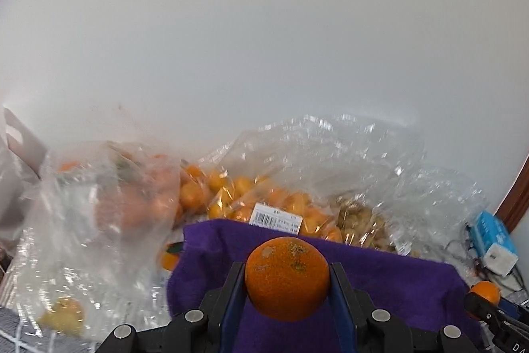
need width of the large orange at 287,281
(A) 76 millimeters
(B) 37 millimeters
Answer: (B) 37 millimeters
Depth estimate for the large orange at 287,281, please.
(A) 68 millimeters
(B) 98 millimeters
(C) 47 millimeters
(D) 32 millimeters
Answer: (B) 98 millimeters
